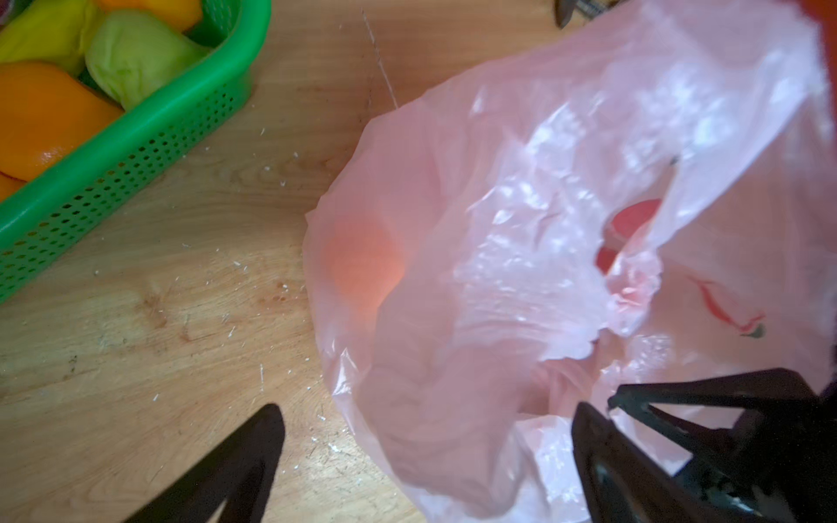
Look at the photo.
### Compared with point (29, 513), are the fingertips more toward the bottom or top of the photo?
top

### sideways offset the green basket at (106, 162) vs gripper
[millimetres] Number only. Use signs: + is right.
-164

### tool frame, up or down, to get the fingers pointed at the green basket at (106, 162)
up

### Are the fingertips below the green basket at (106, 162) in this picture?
yes

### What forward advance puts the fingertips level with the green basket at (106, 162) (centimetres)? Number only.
9.6

